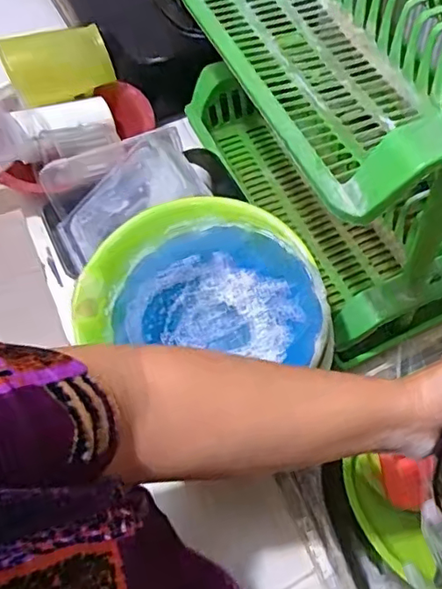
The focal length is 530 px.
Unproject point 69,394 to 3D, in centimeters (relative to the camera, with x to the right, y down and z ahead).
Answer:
(-7.7, 5.4, 31.0)

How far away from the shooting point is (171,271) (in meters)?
0.526

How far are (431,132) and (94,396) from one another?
28.2 cm

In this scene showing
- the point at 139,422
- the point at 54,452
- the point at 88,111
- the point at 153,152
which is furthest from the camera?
the point at 88,111

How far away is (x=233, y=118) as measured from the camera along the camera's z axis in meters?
0.834

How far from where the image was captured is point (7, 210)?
1930mm

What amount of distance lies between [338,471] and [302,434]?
0.296 m

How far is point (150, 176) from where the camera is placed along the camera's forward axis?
2.155ft

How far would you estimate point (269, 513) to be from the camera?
0.549m

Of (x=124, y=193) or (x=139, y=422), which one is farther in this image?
(x=124, y=193)

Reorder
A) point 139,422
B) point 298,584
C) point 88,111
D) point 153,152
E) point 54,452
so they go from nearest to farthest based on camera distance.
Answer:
point 54,452, point 139,422, point 298,584, point 153,152, point 88,111

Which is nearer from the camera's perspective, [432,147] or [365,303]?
[432,147]

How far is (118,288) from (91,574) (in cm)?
27.2

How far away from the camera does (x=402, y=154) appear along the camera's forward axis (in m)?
0.357

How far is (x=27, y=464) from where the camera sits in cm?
27.9

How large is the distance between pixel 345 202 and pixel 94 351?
206mm

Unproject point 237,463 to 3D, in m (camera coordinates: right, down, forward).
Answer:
(0.015, 0.113, 0.364)

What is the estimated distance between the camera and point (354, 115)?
50.7 cm

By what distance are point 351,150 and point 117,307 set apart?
26.1 centimetres

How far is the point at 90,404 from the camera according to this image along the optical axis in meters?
0.316

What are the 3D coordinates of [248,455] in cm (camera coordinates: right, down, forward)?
(2.2, 10.7, 35.9)

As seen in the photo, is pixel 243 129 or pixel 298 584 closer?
pixel 298 584

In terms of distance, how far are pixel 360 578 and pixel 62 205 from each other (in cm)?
56.9
